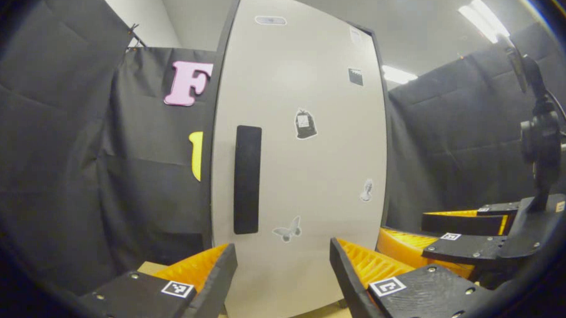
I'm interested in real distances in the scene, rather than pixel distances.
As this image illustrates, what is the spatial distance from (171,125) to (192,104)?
0.596ft

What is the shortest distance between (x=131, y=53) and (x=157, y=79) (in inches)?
12.44

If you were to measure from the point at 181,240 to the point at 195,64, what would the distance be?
1.135 meters

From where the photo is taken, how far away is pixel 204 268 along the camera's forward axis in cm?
10.5

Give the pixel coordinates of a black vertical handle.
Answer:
[247, 179]

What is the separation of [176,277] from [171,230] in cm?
96.2

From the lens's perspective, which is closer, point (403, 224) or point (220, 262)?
point (220, 262)

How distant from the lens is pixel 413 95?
3.584ft

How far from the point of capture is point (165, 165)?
0.868 metres

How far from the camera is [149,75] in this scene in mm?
869

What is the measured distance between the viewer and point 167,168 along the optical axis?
86.9 cm

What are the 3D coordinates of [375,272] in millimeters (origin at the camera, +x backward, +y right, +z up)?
(-90, 54, -77)

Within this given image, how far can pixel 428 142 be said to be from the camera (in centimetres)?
98.0

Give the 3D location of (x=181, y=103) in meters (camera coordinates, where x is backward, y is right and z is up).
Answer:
(-0.963, -0.565, 0.338)

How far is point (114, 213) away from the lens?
0.726 metres

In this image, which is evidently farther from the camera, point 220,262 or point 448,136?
point 448,136

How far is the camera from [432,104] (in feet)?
3.290
